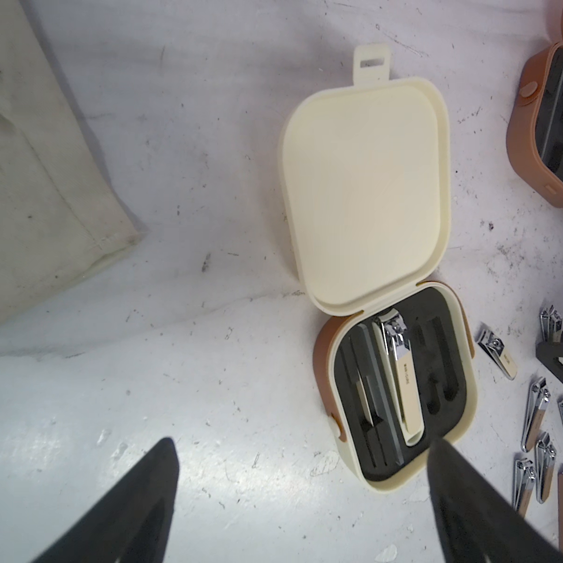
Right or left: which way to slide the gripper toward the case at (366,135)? right
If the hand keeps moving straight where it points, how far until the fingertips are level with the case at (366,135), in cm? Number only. 12.1
